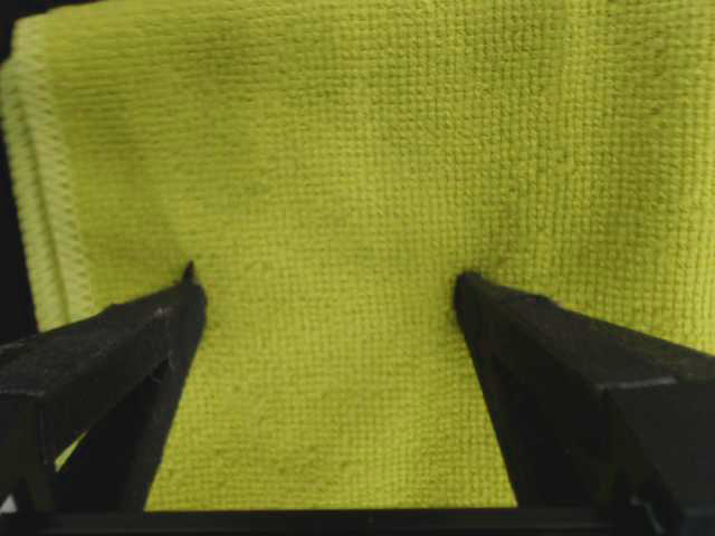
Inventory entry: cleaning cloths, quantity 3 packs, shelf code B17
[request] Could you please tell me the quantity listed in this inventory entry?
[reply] 3 packs
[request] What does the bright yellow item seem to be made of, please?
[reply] It seems to be made of soft, woven fabric.
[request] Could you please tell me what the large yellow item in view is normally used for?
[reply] Wiping or drying things
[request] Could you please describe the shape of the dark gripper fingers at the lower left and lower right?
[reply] They are angular and narrow towards their tips.
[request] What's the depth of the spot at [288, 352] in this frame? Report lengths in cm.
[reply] In this image, the depth of the spot at [288, 352] is roughly 16.4 cm.
